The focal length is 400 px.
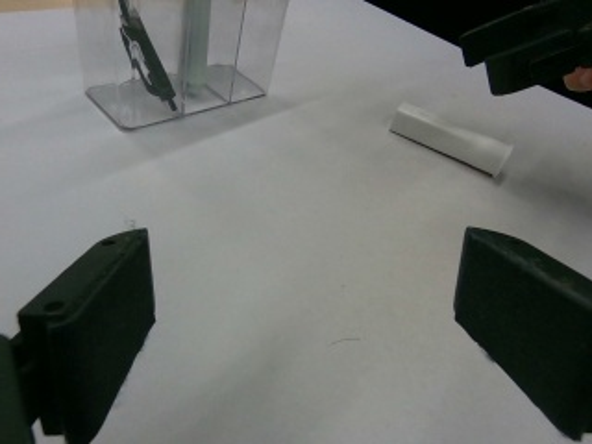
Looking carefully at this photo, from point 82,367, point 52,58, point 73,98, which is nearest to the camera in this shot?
point 82,367

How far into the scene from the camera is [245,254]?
202mm

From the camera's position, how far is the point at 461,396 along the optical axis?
0.577 feet

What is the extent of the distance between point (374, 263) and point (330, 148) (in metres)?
0.106

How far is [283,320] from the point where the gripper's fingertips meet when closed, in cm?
7.7

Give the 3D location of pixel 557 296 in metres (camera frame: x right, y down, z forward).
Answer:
(0.047, 0.013, 0.074)

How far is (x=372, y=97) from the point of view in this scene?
1.224ft

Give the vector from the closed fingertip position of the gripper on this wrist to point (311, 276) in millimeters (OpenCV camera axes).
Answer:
(4, 20, 89)

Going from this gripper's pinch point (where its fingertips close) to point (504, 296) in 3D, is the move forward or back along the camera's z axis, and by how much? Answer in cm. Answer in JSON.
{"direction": "back", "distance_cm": 2.8}

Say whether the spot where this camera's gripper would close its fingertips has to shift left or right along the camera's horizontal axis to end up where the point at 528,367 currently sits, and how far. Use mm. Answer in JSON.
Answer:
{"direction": "right", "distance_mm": 43}

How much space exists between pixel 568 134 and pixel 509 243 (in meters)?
0.412

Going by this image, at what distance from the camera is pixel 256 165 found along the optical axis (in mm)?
257

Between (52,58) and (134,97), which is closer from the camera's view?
(134,97)

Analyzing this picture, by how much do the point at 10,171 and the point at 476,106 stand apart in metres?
0.405

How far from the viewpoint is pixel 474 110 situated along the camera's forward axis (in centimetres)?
40.7

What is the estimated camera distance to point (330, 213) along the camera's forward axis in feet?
0.791

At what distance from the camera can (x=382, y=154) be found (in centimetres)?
30.4

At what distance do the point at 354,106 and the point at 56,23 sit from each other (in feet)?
0.870

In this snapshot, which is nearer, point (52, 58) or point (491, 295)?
point (491, 295)

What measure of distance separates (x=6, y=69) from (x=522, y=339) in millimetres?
332

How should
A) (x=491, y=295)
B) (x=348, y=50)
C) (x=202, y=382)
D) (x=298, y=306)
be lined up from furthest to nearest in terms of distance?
1. (x=348, y=50)
2. (x=298, y=306)
3. (x=202, y=382)
4. (x=491, y=295)

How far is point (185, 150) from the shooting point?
24.9 centimetres

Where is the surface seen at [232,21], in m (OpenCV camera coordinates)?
(-0.040, -0.126, 0.250)

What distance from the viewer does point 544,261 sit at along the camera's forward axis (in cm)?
8.2

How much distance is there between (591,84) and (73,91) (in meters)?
0.355

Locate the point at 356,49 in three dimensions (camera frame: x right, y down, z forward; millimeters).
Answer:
(66, -194, 452)

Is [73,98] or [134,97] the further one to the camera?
[73,98]
